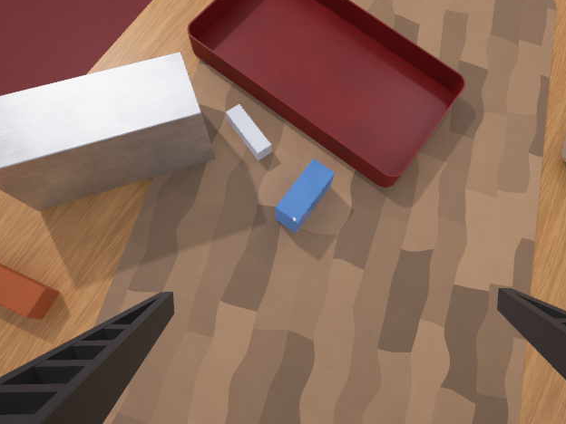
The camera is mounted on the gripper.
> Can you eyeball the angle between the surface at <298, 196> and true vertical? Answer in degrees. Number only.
90
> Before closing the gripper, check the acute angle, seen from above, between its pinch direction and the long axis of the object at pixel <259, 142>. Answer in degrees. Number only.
53
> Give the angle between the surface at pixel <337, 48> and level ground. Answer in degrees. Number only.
0
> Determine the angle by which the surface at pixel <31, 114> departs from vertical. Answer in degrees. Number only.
90
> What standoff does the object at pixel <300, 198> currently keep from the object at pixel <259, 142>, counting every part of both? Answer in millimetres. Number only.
51
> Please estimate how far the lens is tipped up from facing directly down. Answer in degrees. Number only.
17
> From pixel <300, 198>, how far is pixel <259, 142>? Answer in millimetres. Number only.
88
